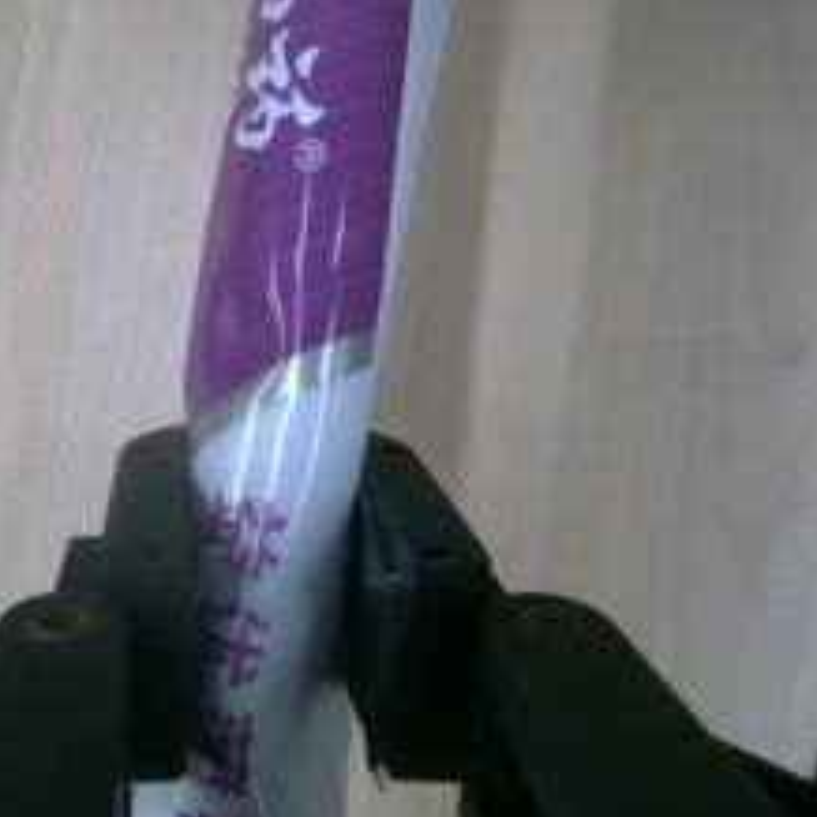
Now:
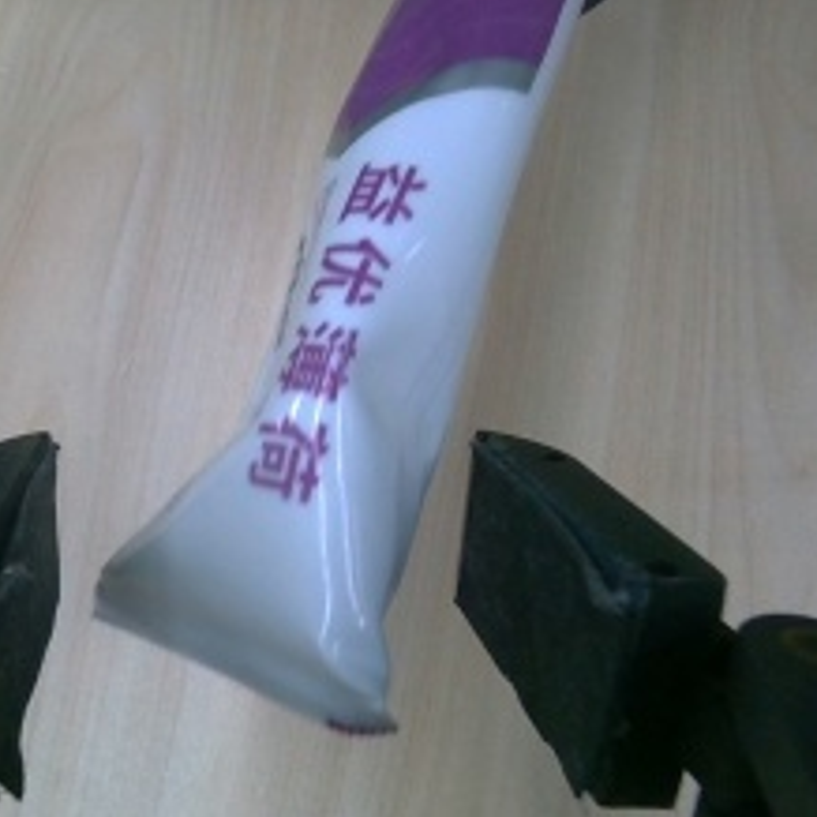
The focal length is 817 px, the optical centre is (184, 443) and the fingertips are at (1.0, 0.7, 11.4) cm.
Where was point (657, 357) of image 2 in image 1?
[633, 232]
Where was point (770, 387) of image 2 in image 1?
[759, 260]
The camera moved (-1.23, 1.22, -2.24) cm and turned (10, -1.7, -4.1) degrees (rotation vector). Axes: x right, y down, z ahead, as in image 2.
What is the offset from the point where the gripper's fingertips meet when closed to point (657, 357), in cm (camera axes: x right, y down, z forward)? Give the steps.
Same point in image 1: (633, 232)
Lens distortion: small
With the camera's turn undone = (633, 232) rotated by (-10, 1.7, 4.1) degrees = (662, 409)
Disparity in y = 409 - 357 = 52 px
Pixels from centre = 409 - 443 = -34 px
Depth = (focal length * move down - pixels from centre * move ahead) / disparity = (817 * 1.22 - (-34) * (-2.24)) / 52 = (996.74 - 76.16) / 52 = 920.58 / 52 = 17.7 cm
Right of the camera ≈ 10.4 cm
Down from the camera ≈ -1.9 cm
From the fingertips = (right, down, depth) - fingertips = (10.4, -1.9, 17.7) - (1.0, 0.7, 11.4) = (9.4, -2.6, 6.3) cm
Between the fingers? no
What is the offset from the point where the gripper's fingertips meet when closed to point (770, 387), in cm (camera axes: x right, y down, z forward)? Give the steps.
Same point in image 1: (759, 260)
Lens distortion: small
With the camera's turn undone = (759, 260) rotated by (-10, 1.7, 4.1) degrees = (791, 445)
Disparity in y = 445 - 387 = 58 px
Pixels from centre = 445 - 443 = 2 px
Depth = (focal length * move down - pixels from centre * move ahead) / disparity = (817 * 1.22 - 2 * (-2.24)) / 58 = (996.74 - (-4.48)) / 58 = 1001.22 / 58 = 17.3 cm
Right of the camera ≈ 12.6 cm
Down from the camera ≈ -1.2 cm
From the fingertips = (right, down, depth) - fingertips = (12.6, -1.2, 17.3) - (1.0, 0.7, 11.4) = (11.6, -1.9, 5.9) cm
Between the fingers? no
